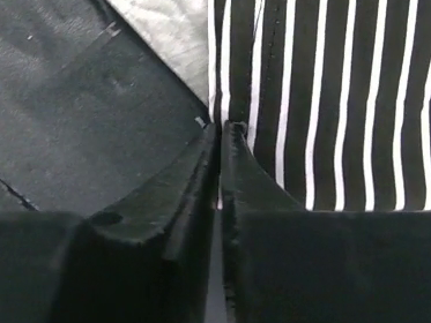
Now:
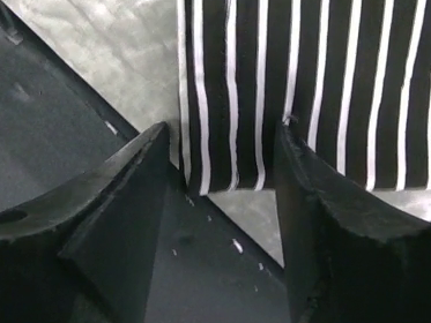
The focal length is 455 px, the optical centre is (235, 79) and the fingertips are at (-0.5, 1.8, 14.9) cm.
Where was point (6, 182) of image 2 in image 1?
[91, 176]
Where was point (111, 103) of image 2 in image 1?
[200, 97]
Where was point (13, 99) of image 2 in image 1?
[105, 92]
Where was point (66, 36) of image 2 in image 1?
[162, 29]
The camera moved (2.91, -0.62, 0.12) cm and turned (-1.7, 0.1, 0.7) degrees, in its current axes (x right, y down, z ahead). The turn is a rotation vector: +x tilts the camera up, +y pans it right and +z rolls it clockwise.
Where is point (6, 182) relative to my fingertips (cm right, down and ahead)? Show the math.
Match in image 1: (91, 176)
Lens distortion: small
Corrected for the turn = (91, 176) rotated by (1.7, -0.1, -0.7) degrees = (92, 164)
Parallax in x = 92 − 6 = 86 px
Pixels from centre = 92 − 235 = -143 px
Depth = (focal length × move right − pixels from centre × move ahead) / parallax = (455 × 2.91 − (-143) × 0.12) / 86 = (1324.05 − (-17.16)) / 86 = 1341.21 / 86 = 15.6 cm
Right of the camera = (x − centre x) × depth / focal length = (6 − 235) × 15.6 / 455 = -7.9 cm
Down from the camera = (y − centre y) × depth / focal length = (182 − 79) × 15.6 / 455 = 3.5 cm
From the fingertips = (right, down, depth) − fingertips = (-7.9, 3.5, 15.6) − (-0.5, 1.8, 14.9) = (-7.4, 1.7, 0.7) cm
Would closing now pinch that exact spot? no
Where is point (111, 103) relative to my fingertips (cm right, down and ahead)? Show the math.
Match in image 1: (200, 97)
Lens distortion: small
Corrected for the turn = (200, 97) rotated by (1.7, -0.1, -0.7) degrees = (199, 84)
Parallax in x = 199 − 111 = 88 px
Pixels from centre = 199 − 235 = -36 px
Depth = (focal length × move right − pixels from centre × move ahead) / parallax = (455 × 2.91 − (-36) × 0.12) / 88 = (1324.05 − (-4.32)) / 88 = 1328.37 / 88 = 15.1 cm
Right of the camera = (x − centre x) × depth / focal length = (111 − 235) × 15.1 / 455 = -4.1 cm
Down from the camera = (y − centre y) × depth / focal length = (103 − 79) × 15.1 / 455 = 0.8 cm
From the fingertips = (right, down, depth) − fingertips = (-4.1, 0.8, 15.1) − (-0.5, 1.8, 14.9) = (-3.6, -1.0, 0.2) cm
Would closing now pinch that exact spot? maybe
